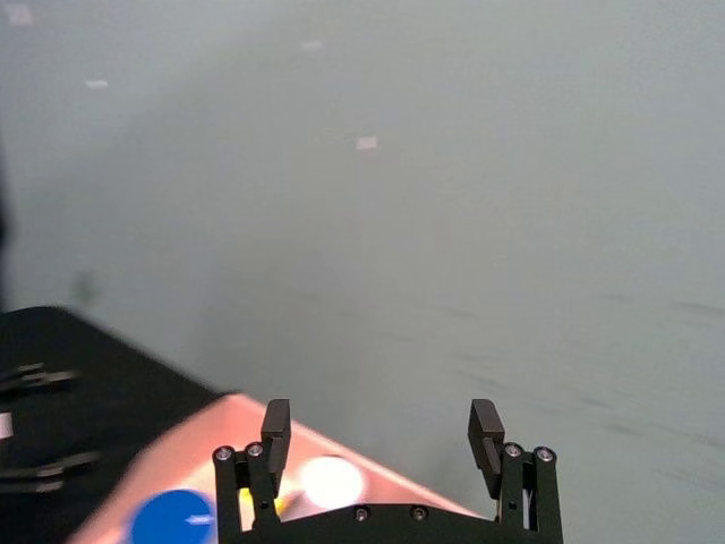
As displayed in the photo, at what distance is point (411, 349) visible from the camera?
46.7cm

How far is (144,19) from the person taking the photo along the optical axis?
555 millimetres

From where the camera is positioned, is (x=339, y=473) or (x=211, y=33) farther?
(x=211, y=33)

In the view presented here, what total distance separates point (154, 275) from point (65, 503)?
0.313 meters

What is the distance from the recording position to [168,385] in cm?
61.0

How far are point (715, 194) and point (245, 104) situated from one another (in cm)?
45.2

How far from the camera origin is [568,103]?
355mm

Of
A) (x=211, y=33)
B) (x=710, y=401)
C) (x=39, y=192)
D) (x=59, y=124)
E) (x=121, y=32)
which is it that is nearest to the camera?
(x=710, y=401)

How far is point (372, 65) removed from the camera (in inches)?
16.79

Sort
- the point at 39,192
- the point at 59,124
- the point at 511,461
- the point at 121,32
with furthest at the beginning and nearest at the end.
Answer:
the point at 39,192 > the point at 59,124 > the point at 121,32 > the point at 511,461

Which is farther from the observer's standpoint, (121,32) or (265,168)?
(121,32)

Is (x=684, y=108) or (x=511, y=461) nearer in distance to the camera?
(x=511, y=461)

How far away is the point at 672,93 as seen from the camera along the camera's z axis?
32.2cm

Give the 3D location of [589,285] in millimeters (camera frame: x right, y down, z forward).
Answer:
(194, 11, 373)

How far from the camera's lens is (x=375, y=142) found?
0.440 m

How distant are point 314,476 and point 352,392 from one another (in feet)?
0.887

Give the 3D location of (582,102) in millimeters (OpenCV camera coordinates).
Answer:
(177, -134, 350)

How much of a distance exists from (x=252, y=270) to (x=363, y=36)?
0.952 ft

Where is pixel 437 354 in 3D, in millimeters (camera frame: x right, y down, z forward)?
(80, 83, 454)

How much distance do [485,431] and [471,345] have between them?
296 millimetres

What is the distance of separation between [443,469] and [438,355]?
0.131m

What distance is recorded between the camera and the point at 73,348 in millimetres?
655

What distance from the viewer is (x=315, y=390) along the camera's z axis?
21.31 inches
